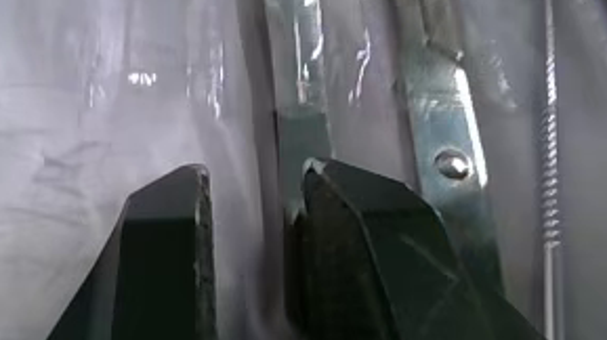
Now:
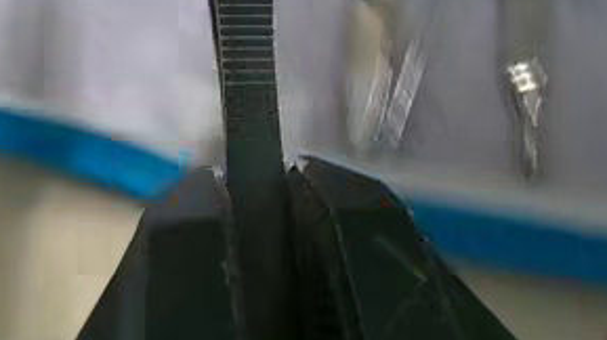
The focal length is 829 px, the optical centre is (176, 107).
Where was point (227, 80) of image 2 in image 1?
moved
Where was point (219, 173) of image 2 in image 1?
on the gripper
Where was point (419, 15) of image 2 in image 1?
[527, 161]
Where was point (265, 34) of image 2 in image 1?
moved
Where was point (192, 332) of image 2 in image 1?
on the gripper
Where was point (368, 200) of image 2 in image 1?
on the gripper
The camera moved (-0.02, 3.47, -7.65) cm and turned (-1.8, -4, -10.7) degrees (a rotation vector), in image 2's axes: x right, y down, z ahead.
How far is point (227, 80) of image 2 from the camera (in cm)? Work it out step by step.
In image 1: it moved, so can't triangulate
Depth by eye ≈ 10.0 cm
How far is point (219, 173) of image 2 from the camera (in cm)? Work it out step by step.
In image 1: it moves with the camera, so can't triangulate
Depth by eye ≈ 9.0 cm
